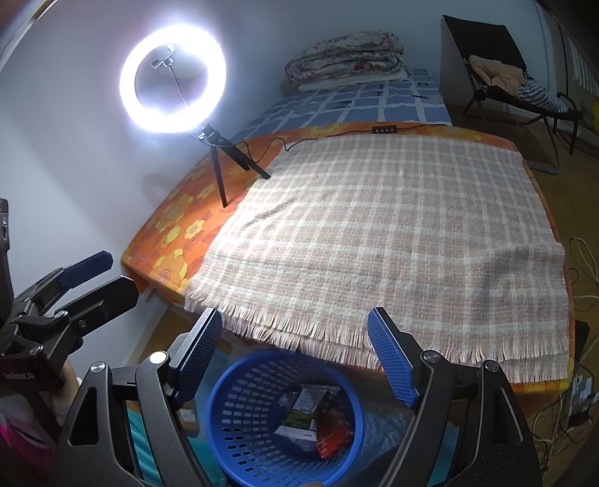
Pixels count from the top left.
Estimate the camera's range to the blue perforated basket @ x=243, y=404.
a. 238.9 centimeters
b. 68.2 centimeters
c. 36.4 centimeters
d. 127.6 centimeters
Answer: c. 36.4 centimeters
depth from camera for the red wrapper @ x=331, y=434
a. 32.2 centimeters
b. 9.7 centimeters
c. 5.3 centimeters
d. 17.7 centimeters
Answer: a. 32.2 centimeters
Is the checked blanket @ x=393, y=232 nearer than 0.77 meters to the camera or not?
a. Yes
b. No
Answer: a. Yes
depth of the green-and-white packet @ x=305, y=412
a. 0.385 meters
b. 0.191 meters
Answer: a. 0.385 meters
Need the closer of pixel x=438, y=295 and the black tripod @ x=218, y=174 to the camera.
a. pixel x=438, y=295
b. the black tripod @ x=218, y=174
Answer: a. pixel x=438, y=295
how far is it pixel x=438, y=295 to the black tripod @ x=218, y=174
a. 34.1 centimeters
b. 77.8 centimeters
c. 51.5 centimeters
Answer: c. 51.5 centimeters
